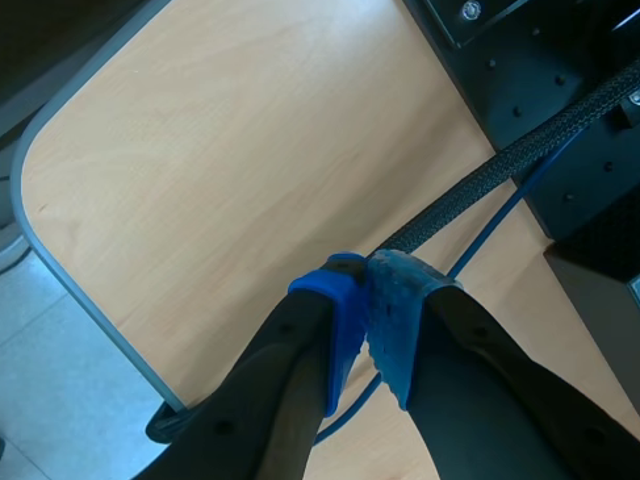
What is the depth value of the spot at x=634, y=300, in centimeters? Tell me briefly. The spot at x=634, y=300 sits 24.7cm from the camera.
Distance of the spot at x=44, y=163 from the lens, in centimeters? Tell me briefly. The spot at x=44, y=163 lies at roughly 27.8cm from the camera.
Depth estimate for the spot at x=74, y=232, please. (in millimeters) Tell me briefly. The depth of the spot at x=74, y=232 is 286mm.
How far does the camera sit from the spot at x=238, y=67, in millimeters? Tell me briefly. Relative to the camera, the spot at x=238, y=67 sits at a depth of 282mm.
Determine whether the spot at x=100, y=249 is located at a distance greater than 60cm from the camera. Nope.
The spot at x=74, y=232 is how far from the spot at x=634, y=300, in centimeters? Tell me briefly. Measured point to point, the spot at x=634, y=300 and the spot at x=74, y=232 are 29.3cm apart.
